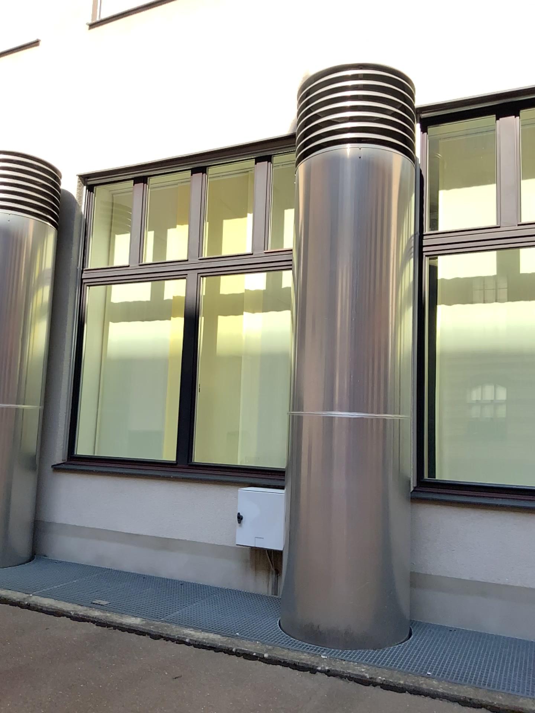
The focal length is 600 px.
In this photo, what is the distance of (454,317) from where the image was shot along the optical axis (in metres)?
4.70

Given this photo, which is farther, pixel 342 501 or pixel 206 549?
pixel 206 549

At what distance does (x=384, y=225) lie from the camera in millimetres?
3596

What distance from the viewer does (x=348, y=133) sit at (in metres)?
3.74

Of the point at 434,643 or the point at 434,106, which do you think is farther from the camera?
the point at 434,106

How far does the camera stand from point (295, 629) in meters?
3.48

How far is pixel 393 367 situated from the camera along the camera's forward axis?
11.8ft

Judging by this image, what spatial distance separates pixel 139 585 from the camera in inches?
178

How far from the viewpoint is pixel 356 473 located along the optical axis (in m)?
3.46

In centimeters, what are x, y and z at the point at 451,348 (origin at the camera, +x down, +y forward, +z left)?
(-5, 466, -143)

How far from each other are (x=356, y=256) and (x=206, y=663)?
242 cm

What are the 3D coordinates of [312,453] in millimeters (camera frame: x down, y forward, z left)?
(592, 3539, -258)

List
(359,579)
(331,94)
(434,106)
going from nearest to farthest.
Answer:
(359,579) < (331,94) < (434,106)

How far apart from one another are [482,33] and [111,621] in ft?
15.4

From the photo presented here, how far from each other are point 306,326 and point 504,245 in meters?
1.62

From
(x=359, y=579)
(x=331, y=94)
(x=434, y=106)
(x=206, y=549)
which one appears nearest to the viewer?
(x=359, y=579)

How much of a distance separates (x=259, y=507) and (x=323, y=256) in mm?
1878

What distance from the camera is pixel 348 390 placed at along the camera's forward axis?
3.52 metres

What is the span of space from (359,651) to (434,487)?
1.26m

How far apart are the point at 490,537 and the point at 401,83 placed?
2.93 m

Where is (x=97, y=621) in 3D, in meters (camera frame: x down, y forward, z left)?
(1.64, 3.67, 1.05)

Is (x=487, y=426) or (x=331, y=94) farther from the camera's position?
(x=487, y=426)

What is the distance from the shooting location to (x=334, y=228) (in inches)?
143
